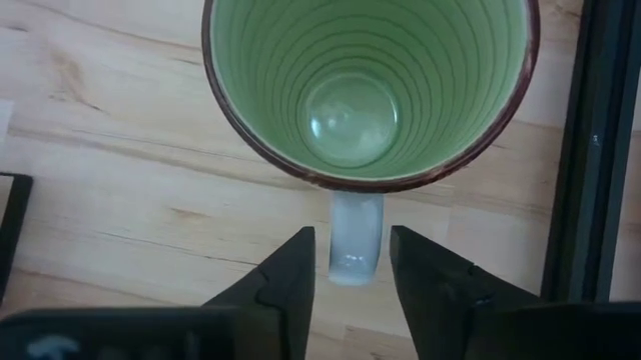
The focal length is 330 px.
From the lens, the spot at pixel [287, 176] is about 185 millimetres away.
The distance from the spot at pixel [581, 268] to the spot at pixel [100, 201] is 265 millimetres.
The spot at pixel [581, 268] lies at roughly 165 millimetres from the camera.
The distance from the spot at pixel [570, 30] to the spot at pixel [593, 55] is 20 millimetres.
Of the spot at pixel [448, 278] and the spot at pixel [570, 30], the more remote from the camera is the spot at pixel [570, 30].
